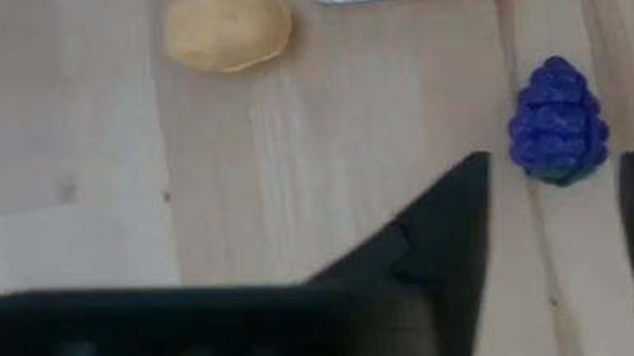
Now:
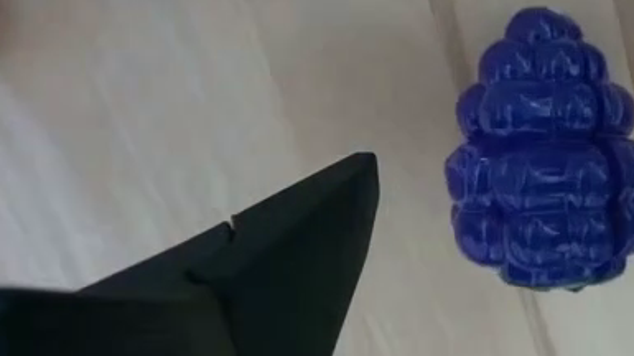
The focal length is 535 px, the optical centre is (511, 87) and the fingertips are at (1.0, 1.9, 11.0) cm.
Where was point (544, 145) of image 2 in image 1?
[558, 107]
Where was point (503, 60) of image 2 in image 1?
[541, 75]
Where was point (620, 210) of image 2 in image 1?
[589, 137]
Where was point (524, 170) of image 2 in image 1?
[549, 115]
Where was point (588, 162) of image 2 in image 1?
[577, 115]
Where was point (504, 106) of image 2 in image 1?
[541, 90]
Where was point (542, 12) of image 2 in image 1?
[560, 58]
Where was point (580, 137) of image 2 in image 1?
[574, 105]
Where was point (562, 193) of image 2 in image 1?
[565, 125]
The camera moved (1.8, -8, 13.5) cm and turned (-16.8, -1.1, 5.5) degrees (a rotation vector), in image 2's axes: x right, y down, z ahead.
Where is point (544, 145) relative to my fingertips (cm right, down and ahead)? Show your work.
Same point in image 1: (558, 107)
Lens distortion: small
Without the rotation = (558, 107) rotated by (16.8, 1.1, -5.5) degrees = (564, -58)
Disparity in y = -58 − 145 = -203 px
Pixels from centre = -58 − 87 = -145 px
Depth = (focal length × move down − pixels from centre × move ahead) ÷ disparity = (535 × (-8) − (-145) × 13.5) ÷ (-203) = (-4280 − (-1957.5)) ÷ (-203) = -2322.5 ÷ (-203) = 11.4 cm
Right of the camera = (x − centre x) × depth ÷ focal length = (544 − 511) × 11.4 ÷ 535 = 0.7 cm
Down from the camera = (y − centre y) × depth ÷ focal length = (145 − 87) × 11.4 ÷ 535 = 1.2 cm
From the fingertips = (right, down, depth) − fingertips = (0.7, 1.2, 11.4) − (1.0, 1.9, 11.0) = (-0.3, -0.7, 0.4) cm
If I closed now, would that point be between the fingertips? maybe
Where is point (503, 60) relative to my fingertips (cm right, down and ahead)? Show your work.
Same point in image 1: (541, 75)
Lens distortion: small
Without the rotation = (541, 75) rotated by (16.8, 1.1, -5.5) degrees = (544, -91)
Disparity in y = -91 − 60 = -151 px
Pixels from centre = -91 − 87 = -178 px
Depth = (focal length × move down − pixels from centre × move ahead) ÷ disparity = (535 × (-8) − (-178) × 13.5) ÷ (-151) = (-4280 − (-2403)) ÷ (-151) = -1877 ÷ (-151) = 12.4 cm
Right of the camera = (x − centre x) × depth ÷ focal length = (503 − 511) × 12.4 ÷ 535 = -0.2 cm
Down from the camera = (y − centre y) × depth ÷ focal length = (60 − 87) × 12.4 ÷ 535 = -0.6 cm
From the fingertips = (right, down, depth) − fingertips = (-0.2, -0.6, 12.4) − (1.0, 1.9, 11.0) = (-1.2, -2.5, 1.4) cm
If I closed now, would that point be between the fingertips? no
